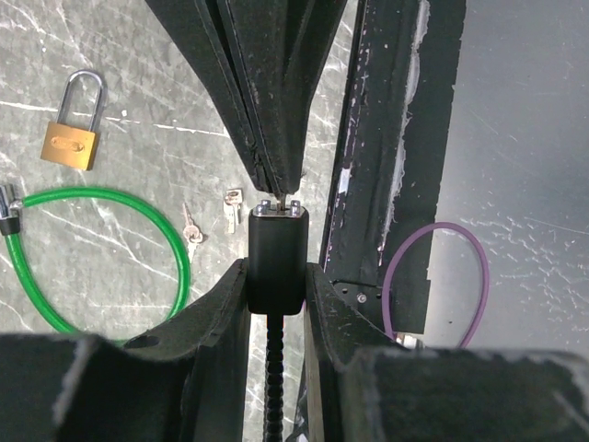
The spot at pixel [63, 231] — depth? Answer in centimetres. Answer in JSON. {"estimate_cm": 47.7}
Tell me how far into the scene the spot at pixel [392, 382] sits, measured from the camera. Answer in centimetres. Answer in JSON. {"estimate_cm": 3.5}
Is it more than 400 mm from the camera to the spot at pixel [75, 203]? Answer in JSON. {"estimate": true}
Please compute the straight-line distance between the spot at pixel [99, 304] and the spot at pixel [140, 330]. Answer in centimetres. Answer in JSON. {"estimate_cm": 5.8}
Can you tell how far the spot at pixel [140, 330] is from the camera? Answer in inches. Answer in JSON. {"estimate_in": 18.8}
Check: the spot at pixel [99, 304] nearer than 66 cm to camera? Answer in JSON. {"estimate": true}
